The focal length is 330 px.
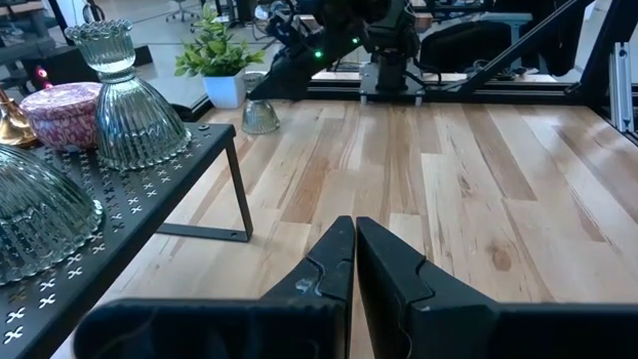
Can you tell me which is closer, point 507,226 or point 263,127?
point 507,226

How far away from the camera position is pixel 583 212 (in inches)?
14.99

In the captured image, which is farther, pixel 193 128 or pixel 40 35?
pixel 40 35

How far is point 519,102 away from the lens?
2.118ft

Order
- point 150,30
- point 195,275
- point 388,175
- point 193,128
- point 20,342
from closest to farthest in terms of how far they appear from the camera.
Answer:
point 20,342
point 193,128
point 195,275
point 388,175
point 150,30

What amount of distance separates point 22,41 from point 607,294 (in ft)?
14.255

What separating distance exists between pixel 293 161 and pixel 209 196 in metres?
0.136

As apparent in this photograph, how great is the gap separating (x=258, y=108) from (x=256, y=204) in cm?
23.2

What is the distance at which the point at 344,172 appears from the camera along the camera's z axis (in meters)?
0.479

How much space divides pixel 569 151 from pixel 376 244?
55.7cm

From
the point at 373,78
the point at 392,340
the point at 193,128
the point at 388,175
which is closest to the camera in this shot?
the point at 392,340

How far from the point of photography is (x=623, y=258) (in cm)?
32.3

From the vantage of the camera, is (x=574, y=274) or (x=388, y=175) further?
(x=388, y=175)

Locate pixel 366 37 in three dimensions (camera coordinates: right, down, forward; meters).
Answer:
(0.074, -0.220, 0.513)

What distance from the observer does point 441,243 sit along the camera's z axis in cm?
35.6

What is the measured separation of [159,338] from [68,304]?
0.508ft

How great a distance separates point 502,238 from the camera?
1.169 ft

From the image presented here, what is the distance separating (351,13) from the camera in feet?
1.591

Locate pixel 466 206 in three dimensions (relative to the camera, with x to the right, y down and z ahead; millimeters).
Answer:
(181, 33, 404)

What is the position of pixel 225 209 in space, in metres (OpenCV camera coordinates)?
(-0.119, 0.039, 0.423)

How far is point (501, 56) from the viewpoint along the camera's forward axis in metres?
0.612

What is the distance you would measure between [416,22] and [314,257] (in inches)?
27.17

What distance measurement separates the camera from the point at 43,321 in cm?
14.3
